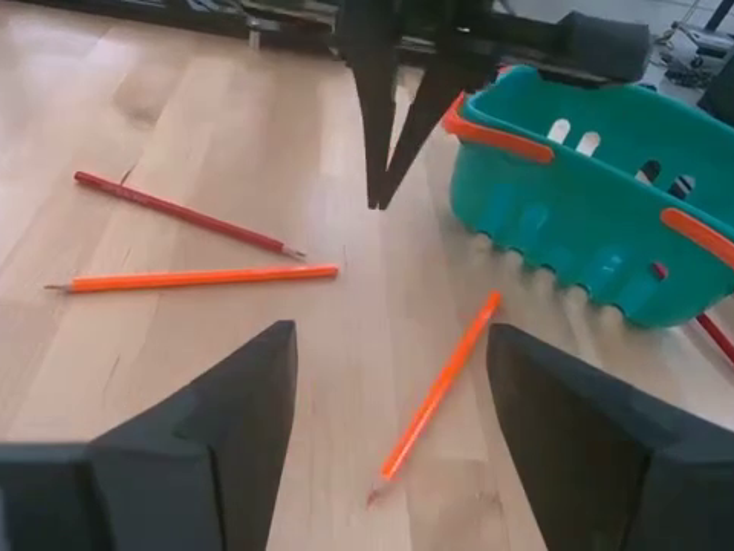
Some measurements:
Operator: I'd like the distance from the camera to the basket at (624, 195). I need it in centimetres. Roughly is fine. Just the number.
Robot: 29
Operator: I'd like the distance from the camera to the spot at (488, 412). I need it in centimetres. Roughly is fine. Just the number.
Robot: 28
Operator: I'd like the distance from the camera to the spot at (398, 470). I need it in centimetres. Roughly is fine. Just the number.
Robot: 25
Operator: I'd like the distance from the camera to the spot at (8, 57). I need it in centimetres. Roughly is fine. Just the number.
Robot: 44
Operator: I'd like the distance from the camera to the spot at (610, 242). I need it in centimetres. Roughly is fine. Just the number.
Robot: 32
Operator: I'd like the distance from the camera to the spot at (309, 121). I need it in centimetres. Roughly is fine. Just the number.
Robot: 47
